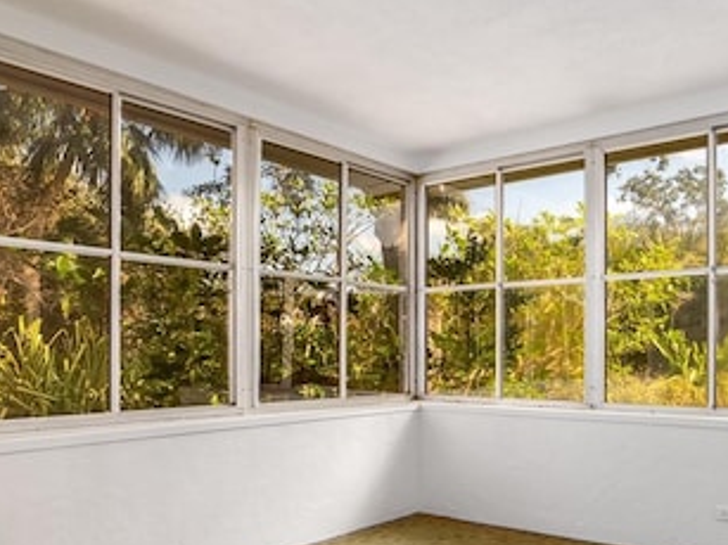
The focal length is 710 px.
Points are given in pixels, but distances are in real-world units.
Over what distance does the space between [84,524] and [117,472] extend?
309 millimetres

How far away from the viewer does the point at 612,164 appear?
5.28 m

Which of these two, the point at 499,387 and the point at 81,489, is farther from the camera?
the point at 499,387

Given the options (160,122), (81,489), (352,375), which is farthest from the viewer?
(352,375)

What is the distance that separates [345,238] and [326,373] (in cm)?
107

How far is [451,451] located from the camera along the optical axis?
18.8 ft

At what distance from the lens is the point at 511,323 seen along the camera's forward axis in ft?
19.0

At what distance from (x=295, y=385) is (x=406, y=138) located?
7.21 ft

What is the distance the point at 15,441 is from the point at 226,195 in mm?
2007

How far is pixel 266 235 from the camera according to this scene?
200 inches

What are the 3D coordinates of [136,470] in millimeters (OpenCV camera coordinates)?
(-1259, 1122, 4041)

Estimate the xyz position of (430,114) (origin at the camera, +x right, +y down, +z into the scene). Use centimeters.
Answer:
(51, -113, 532)

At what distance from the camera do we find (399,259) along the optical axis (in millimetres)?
6294

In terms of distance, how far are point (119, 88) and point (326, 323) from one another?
213 centimetres

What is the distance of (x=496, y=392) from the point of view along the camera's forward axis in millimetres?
5784

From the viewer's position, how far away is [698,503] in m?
4.34

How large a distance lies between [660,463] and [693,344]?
850 millimetres

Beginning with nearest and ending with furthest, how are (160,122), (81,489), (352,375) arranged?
(81,489) → (160,122) → (352,375)

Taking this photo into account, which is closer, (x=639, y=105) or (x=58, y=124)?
(x=58, y=124)

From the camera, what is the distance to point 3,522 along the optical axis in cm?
349

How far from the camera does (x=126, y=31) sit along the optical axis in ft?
13.6

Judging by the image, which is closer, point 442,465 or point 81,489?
point 81,489

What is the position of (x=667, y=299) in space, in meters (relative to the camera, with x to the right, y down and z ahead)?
(2.16, 0.20, 4.87)
